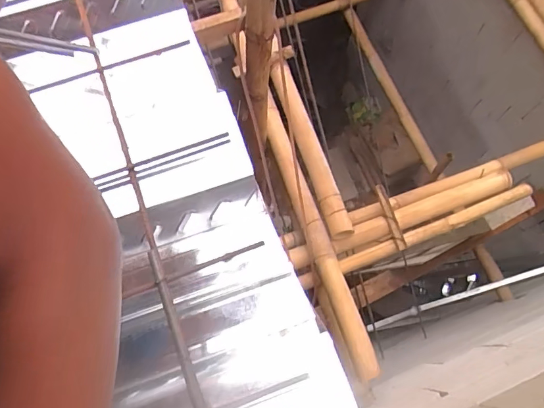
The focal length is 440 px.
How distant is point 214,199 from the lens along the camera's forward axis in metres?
0.548

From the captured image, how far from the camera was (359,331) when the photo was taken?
140.9cm

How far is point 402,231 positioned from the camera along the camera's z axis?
1570 millimetres

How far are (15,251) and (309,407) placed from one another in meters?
0.349

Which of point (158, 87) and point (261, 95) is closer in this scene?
point (158, 87)

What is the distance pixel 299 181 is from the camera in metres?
1.603

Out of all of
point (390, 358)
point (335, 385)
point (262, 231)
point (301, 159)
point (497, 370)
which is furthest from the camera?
point (390, 358)

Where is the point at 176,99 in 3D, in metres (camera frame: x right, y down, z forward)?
(-0.135, -0.148, 0.619)

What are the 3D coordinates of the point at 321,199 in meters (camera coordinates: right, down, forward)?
(0.176, -0.015, 1.560)

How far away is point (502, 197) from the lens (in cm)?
163.1

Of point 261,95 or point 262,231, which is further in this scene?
point 261,95

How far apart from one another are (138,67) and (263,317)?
15.58 inches

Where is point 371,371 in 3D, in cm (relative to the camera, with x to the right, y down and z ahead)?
(30.8, 52.0, 135.6)

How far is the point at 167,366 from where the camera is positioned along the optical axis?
522 millimetres

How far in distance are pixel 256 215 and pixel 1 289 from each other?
1.197 ft

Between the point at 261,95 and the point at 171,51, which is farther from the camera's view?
the point at 261,95

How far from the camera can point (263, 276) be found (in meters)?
0.542

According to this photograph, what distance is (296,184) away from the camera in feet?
5.240

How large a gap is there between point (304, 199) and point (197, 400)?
1.147 meters

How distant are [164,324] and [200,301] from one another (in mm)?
53

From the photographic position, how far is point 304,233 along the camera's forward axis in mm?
1556

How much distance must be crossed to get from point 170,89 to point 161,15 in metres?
0.150

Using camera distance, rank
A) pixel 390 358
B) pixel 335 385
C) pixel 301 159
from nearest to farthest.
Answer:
pixel 335 385
pixel 301 159
pixel 390 358
